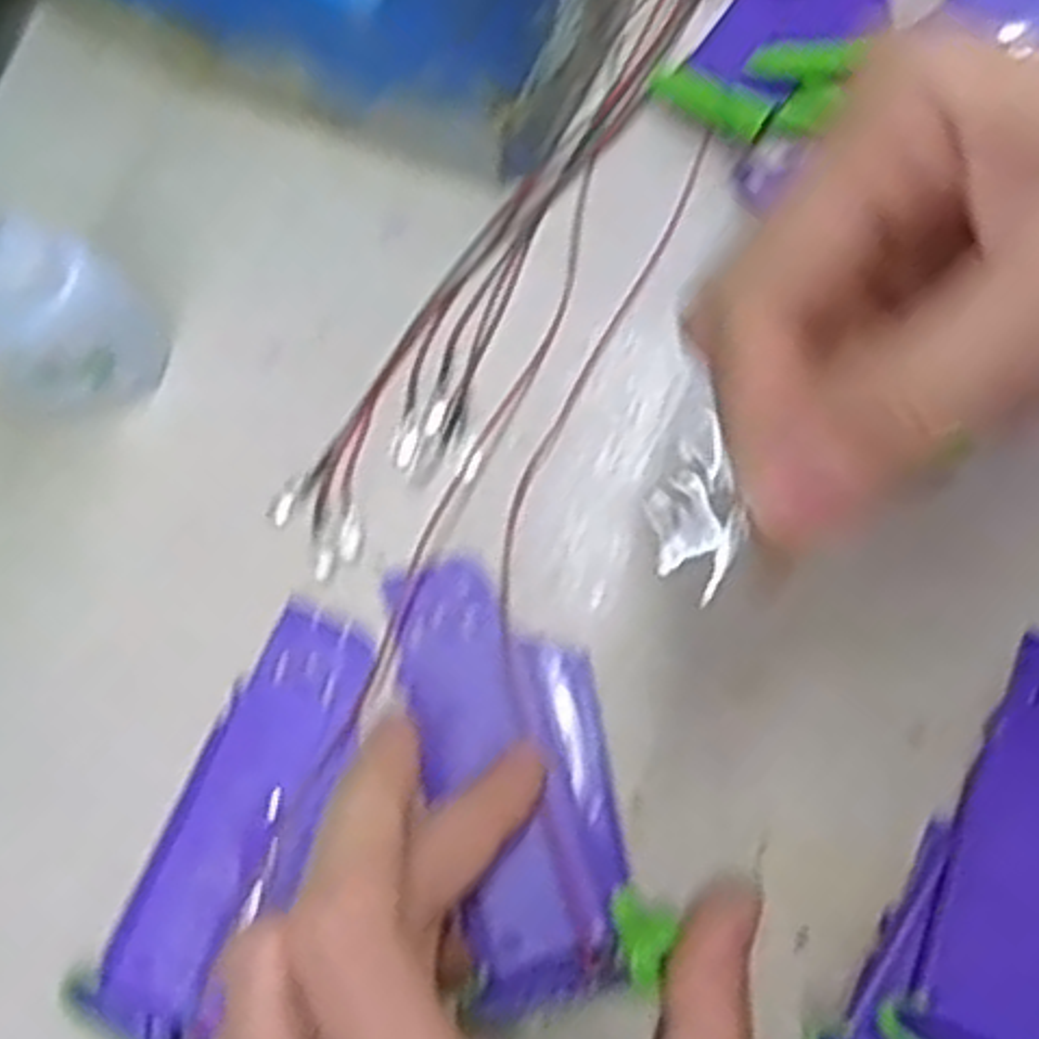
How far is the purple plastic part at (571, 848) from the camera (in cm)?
27.3
